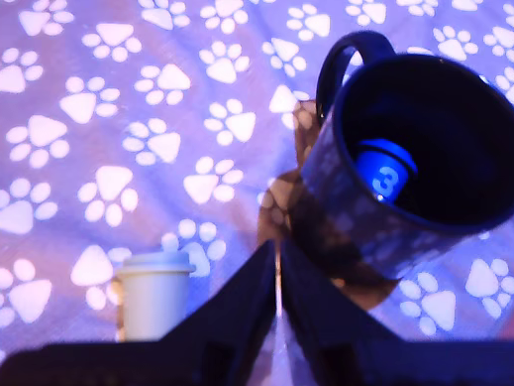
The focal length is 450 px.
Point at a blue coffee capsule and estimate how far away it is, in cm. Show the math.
Pixel: (386, 166)
Opposite edges: (367, 140), (401, 187)
Size in the image = √((401 − 367)² + (187 − 140)²) = 58 px
Physical size ≈ 3.0 cm
Depth = focal length × physical size / size in the image = 450 × 3.0 / 58 = 23.3 cm
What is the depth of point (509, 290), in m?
0.250
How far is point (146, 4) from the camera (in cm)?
30.3
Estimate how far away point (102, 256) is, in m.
0.226
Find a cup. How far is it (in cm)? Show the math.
Pixel: (154, 279)
Opposite edges: (123, 300), (187, 292)
Size in the image = √((187 − 123)² + (300 − 292)²) = 64 px
Physical size ≈ 2.9 cm
Depth = focal length × physical size / size in the image = 450 × 2.9 / 64 = 20.4 cm
